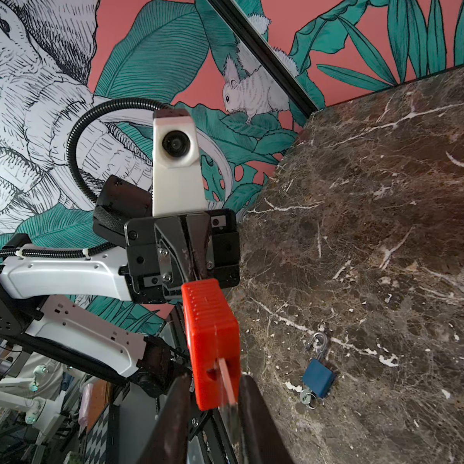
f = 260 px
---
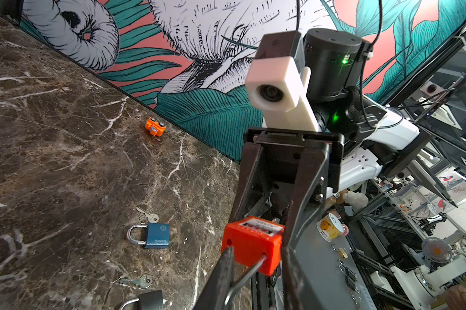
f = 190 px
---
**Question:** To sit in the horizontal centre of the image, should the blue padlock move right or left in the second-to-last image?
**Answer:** Left

